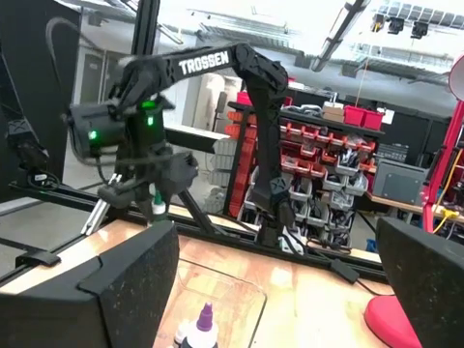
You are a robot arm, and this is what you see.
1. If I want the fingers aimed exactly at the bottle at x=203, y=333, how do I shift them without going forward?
53 mm to the left / 176 mm down
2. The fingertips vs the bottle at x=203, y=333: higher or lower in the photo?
higher
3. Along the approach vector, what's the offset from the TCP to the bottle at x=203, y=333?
116 mm
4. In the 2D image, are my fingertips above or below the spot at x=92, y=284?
above
